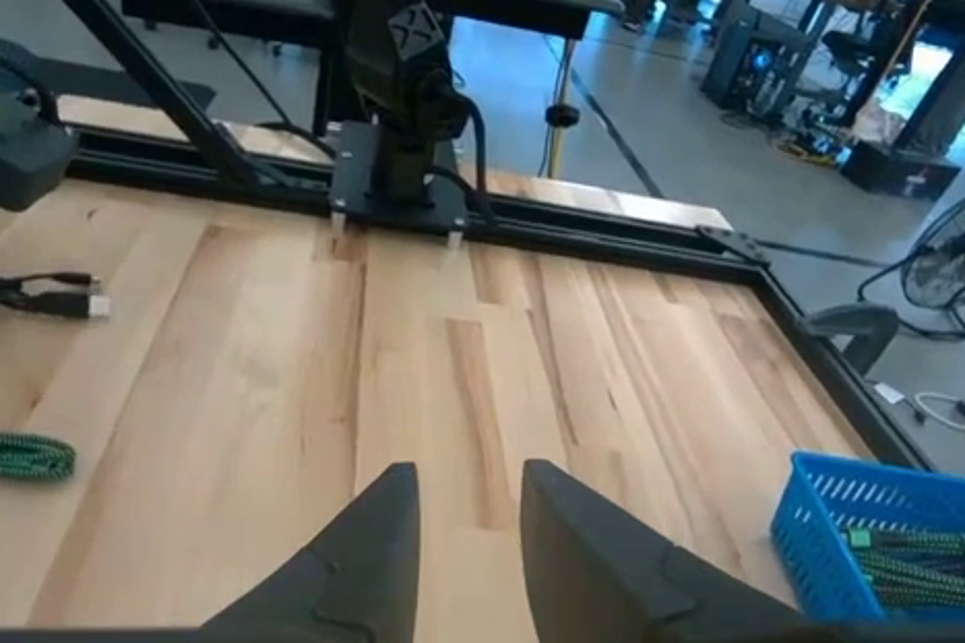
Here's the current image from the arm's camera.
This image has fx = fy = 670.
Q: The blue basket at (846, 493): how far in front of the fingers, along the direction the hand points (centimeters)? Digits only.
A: 25.1
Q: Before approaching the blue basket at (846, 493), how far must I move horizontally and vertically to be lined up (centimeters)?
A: right by 24.7, down by 14.8
